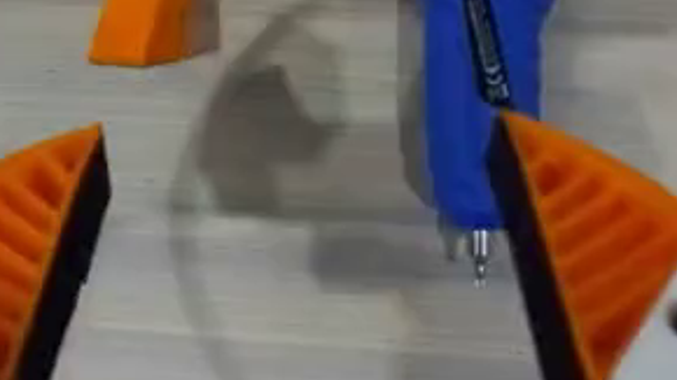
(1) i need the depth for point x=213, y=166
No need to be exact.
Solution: 15 inches
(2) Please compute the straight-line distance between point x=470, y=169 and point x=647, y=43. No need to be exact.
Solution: 4 inches
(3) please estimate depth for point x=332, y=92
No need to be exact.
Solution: 15 inches
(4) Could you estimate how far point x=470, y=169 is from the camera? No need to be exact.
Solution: 13 inches
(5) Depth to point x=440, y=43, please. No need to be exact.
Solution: 13 inches
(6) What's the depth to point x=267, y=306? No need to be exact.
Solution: 15 inches
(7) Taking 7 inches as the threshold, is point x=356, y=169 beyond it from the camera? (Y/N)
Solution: Y
